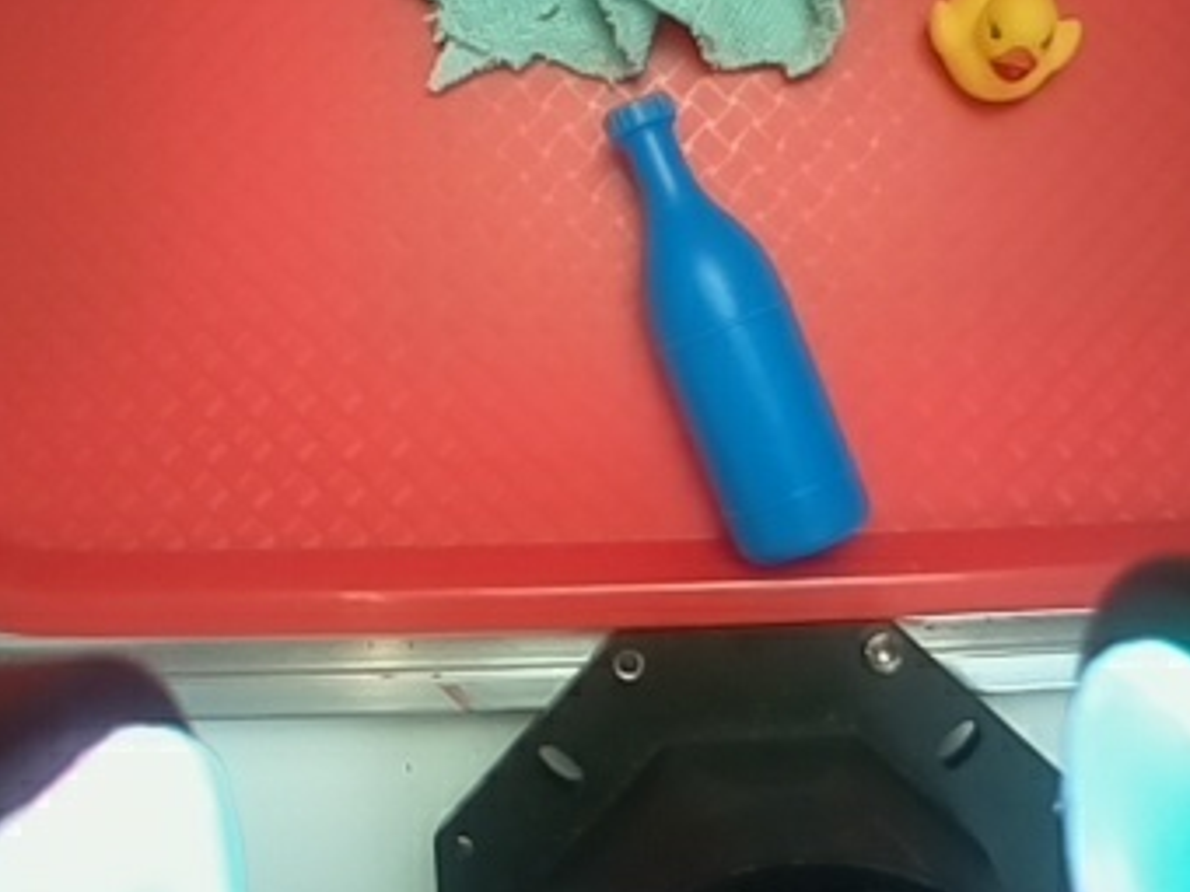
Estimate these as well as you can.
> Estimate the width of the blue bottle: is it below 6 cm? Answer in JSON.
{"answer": true}
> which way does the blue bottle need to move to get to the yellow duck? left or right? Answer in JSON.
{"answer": "right"}
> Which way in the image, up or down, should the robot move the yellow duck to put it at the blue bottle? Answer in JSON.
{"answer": "down"}
